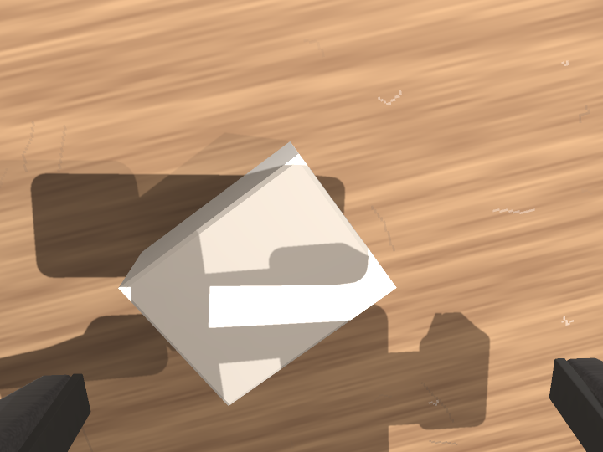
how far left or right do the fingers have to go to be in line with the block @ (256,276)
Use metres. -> 0.013 m to the left
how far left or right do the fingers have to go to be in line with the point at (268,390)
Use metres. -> 0.013 m to the left
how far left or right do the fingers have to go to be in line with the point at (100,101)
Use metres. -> 0.053 m to the left
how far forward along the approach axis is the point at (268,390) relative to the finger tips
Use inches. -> 1.9 in
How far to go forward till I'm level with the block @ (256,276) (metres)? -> 0.024 m
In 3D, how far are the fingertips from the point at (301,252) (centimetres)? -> 3.0 cm
